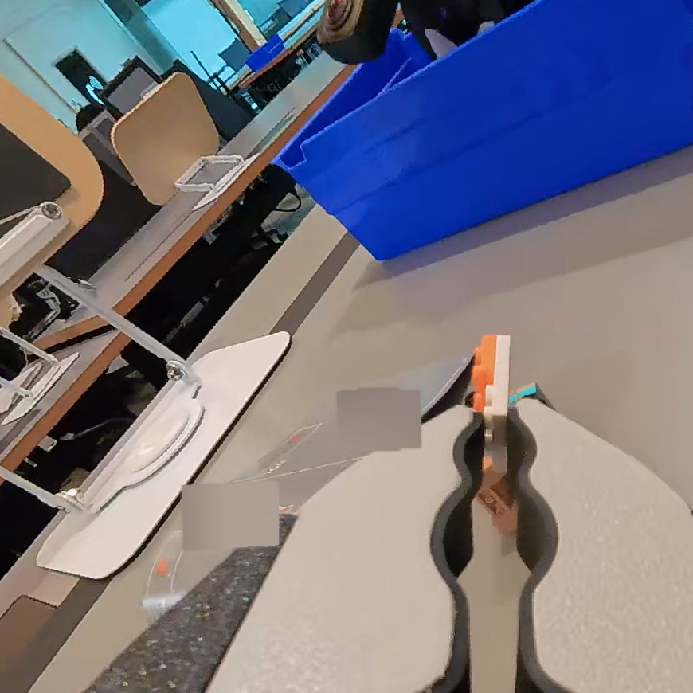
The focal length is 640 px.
The actual distance between the spot at pixel <299, 645> and the spot at pixel <180, 661> is close to 1.3 centimetres.
The vector from the spot at pixel <99, 248> to the spot at pixel <230, 385> has a length of 217.8 centimetres.
The picture puts the spot at pixel <428, 532> at a depth of 8.8 centimetres.
Between the spot at pixel <230, 385> and the spot at pixel <180, 661>, the lens is nearest to the spot at pixel <180, 661>.
From the camera's viewpoint, the closer of the spot at pixel <99, 248> and the spot at pixel <125, 683> is the spot at pixel <125, 683>.
Taking depth into account, the spot at pixel <487, 444> and the spot at pixel <125, 683> are 8.3 centimetres apart.
Looking through the camera, the spot at pixel <487, 444> is about 13.4 centimetres away.
Looking through the camera, the spot at pixel <299, 645> is about 7.4 centimetres away.
